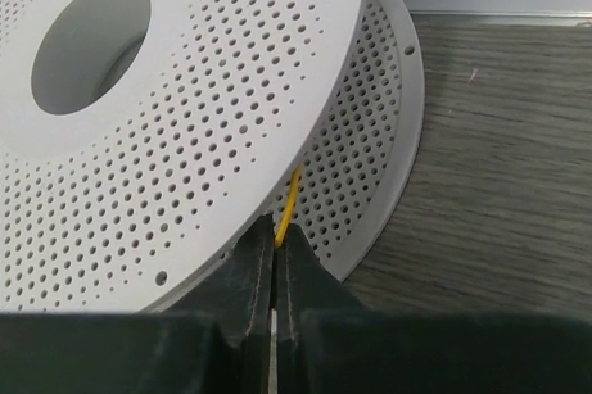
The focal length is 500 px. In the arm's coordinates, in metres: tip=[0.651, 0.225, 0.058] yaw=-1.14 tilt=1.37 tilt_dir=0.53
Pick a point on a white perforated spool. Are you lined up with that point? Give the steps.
White perforated spool: pixel (84, 205)
Where the gripper would land, going straight down: (275, 233)
Gap right in the image: about -0.038 m
Gap up in the image: about 0.002 m
Image right, in the arm's axes = (cos(yaw), sin(yaw)) = (cos(-1.14), sin(-1.14)) = (0.418, -0.909)
Image up, in the arm's axes = (-sin(yaw), cos(yaw)) = (0.909, 0.418)
Move = gap right * image right + gap up * image up = -0.038 * (0.418, -0.909) + 0.002 * (0.909, 0.418) = (-0.014, 0.035) m
New position = tip + move = (0.651, 0.225) + (-0.014, 0.035) = (0.637, 0.260) m
Length of the move = sqrt((-0.014)^2 + 0.035^2) = 0.038 m
Lined up (within 0.02 m)? 0.038 >= 0.02, so no
